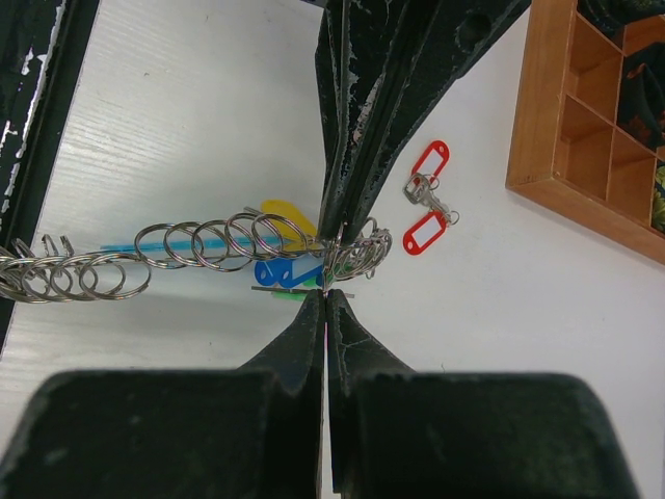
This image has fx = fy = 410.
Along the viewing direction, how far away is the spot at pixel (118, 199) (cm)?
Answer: about 23.8 cm
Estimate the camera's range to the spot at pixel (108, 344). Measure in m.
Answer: about 0.232 m
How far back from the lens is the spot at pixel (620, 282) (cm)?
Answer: about 48.6 cm
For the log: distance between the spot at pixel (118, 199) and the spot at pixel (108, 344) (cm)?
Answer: about 8.5 cm
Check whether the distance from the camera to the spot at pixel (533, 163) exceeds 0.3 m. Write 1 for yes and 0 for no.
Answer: 1
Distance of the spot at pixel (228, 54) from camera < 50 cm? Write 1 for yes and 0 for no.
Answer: 1
